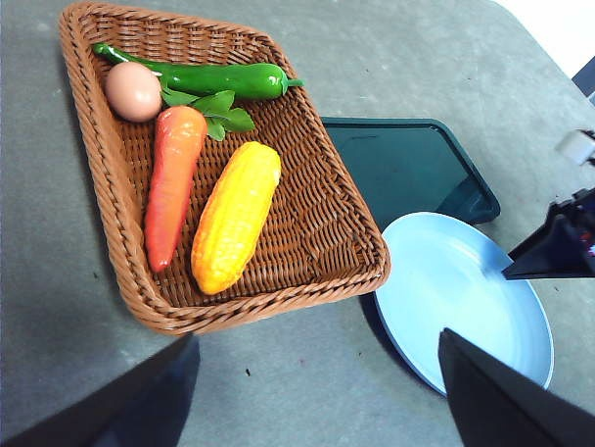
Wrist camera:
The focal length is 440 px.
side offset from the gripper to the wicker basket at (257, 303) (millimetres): left 40
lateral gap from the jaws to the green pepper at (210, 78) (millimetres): left 100
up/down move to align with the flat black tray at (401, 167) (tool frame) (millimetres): down 38
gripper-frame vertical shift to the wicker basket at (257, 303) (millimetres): down 66
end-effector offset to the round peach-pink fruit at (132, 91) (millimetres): left 150, up 54, forward 266
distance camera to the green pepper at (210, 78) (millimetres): 402
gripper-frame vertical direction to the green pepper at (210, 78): up
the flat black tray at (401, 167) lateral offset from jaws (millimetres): right 96
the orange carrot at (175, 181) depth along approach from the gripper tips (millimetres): 219
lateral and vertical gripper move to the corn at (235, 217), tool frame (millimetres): left 62, down 28
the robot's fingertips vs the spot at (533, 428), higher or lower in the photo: higher
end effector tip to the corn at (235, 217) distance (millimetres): 211
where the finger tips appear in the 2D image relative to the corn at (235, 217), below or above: below
